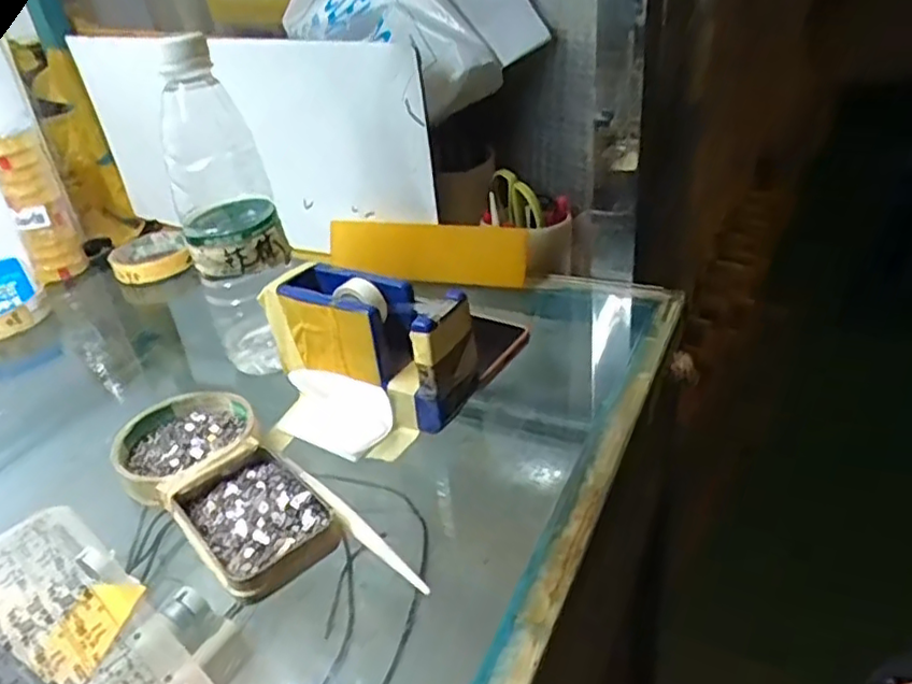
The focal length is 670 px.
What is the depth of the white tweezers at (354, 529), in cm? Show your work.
Edges: (286, 459), (427, 594)
Actual size parallel to the image plane ~ 10.2 cm
Size in pixels = sqrt((427 - 286)**2 + (594 - 459)**2) = 195 px
Distance = focal length * actual size / size in pixels = 670 * 10.2 / 195 = 35.0 cm
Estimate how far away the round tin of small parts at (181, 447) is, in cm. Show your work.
Edges: (124, 488), (247, 400)
Actual size parallel to the image plane ~ 9.2 cm
Size in pixels = sqrt((247 - 124)**2 + (488 - 400)**2) = 151 px
Distance = focal length * actual size / size in pixels = 670 * 9.2 / 151 = 40.8 cm
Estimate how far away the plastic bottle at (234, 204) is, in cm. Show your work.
Edges: (169, 36), (280, 368)
Actual size parallel to the image plane ~ 23.5 cm
Size in pixels = sqrt((280 - 169)**2 + (368 - 36)**2) = 350 px
Distance = focal length * actual size / size in pixels = 670 * 23.5 / 350 = 45.0 cm
